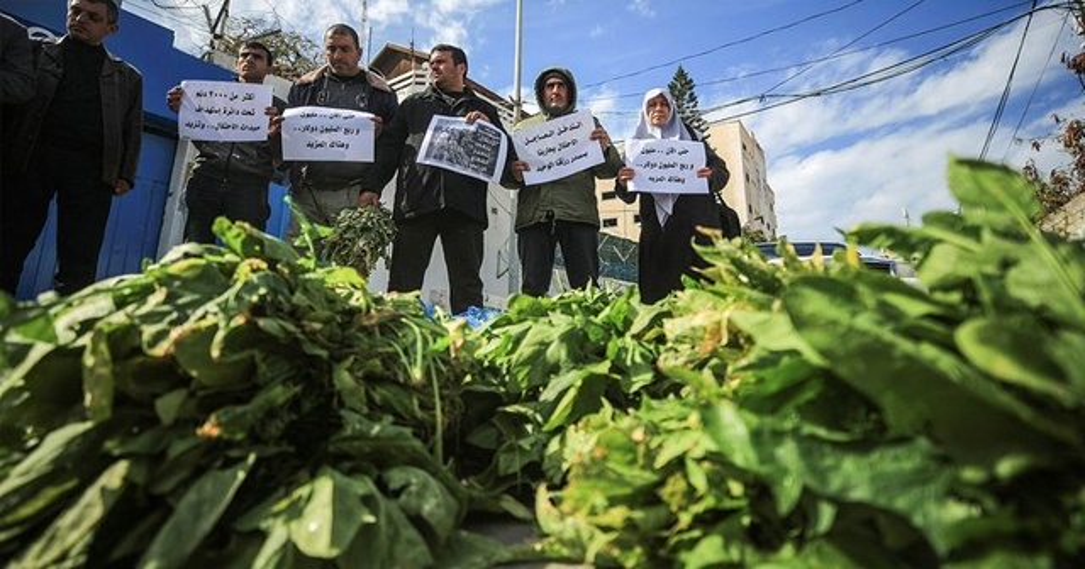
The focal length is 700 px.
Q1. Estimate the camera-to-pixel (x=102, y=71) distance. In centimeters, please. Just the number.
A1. 325

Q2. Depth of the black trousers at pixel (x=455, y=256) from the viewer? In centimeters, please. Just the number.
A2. 355

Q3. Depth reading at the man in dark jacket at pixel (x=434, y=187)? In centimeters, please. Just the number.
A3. 352

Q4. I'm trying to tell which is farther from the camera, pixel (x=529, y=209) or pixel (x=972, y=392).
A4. pixel (x=529, y=209)

